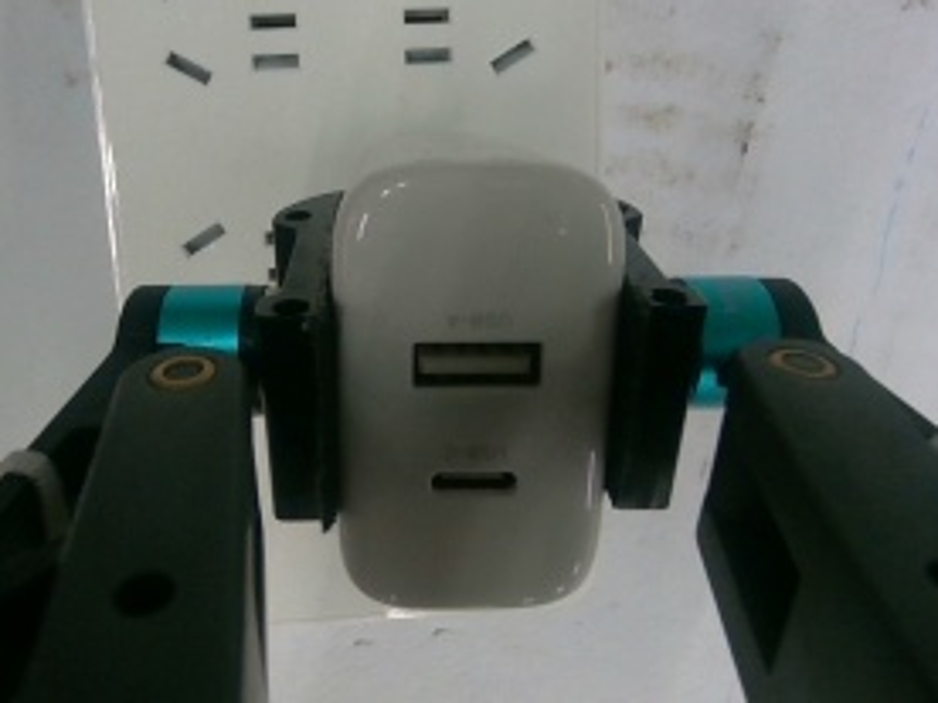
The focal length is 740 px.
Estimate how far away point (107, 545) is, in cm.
5.2
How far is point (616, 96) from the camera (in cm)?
15.6
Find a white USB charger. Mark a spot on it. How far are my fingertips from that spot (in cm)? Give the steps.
Where the fingertips would meet: pixel (448, 337), depth ≈ 11.2 cm
White USB charger: pixel (474, 399), depth ≈ 8.5 cm
Ahead = object depth − fingertip depth = 8.5 − 11.2 = -2.7 cm
Right of the fingertips ≈ 0.1 cm
Down from the fingertips ≈ 0.6 cm
Total distance = √(ahead² + right² + down²) = √((-2.7)² + 0.1² + 0.6²) = 2.8 cm
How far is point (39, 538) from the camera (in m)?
0.065
